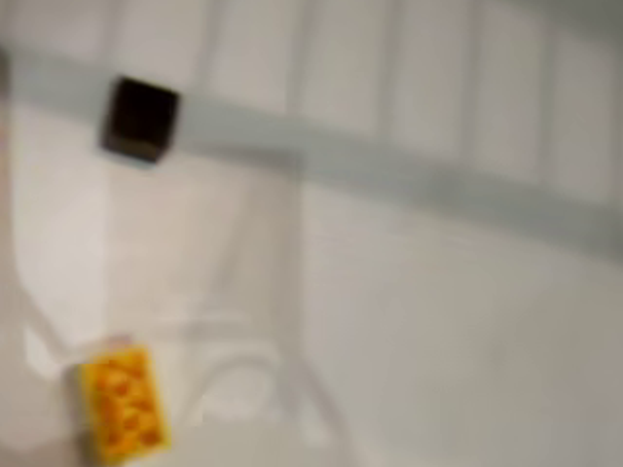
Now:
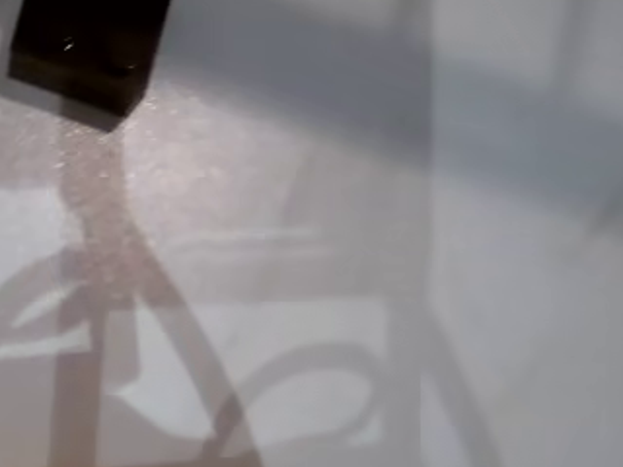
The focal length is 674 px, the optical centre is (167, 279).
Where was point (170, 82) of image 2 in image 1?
[184, 157]
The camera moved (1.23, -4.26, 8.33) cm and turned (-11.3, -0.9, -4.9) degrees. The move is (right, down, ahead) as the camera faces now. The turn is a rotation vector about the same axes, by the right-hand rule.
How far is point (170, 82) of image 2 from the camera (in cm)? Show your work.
In image 1: (184, 157)
Lens distortion: small
Corrected for the turn = (184, 157) rotated by (11.3, 0.9, 4.9) degrees = (213, 15)
Disparity in y = 15 − 82 = -67 px
Pixels from centre = 15 − 279 = -264 px
Depth = (focal length × move down − pixels from centre × move ahead) ÷ disparity = (674 × (-4.26) − (-264) × 8.33) ÷ (-67) = (-2871.24 − (-2199.12)) ÷ (-67) = -672.12 ÷ (-67) = 10.0 cm
